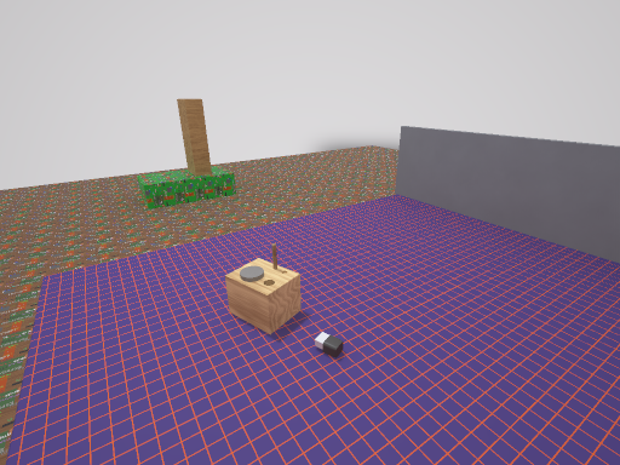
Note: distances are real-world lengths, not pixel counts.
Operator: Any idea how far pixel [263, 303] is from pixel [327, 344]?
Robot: 10.3 centimeters
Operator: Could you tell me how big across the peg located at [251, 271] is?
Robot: 3.5 centimeters
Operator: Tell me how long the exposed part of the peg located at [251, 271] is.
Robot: 0.7 centimeters
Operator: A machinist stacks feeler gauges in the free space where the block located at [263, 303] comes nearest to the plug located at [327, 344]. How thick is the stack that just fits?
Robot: 6.7 centimeters
